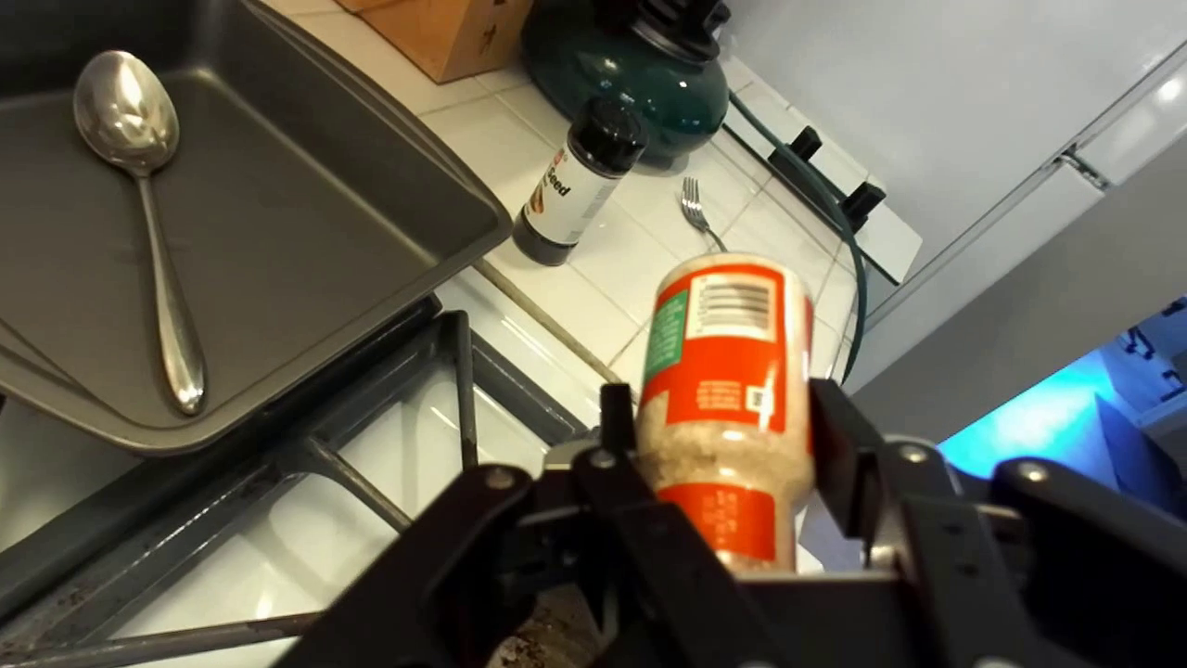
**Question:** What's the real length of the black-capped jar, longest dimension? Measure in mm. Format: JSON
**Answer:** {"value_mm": 116}

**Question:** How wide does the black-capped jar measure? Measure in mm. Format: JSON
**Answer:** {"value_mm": 41}

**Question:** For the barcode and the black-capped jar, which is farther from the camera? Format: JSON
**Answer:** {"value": "black-capped jar"}

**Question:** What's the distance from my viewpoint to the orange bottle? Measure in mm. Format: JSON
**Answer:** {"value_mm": 139}

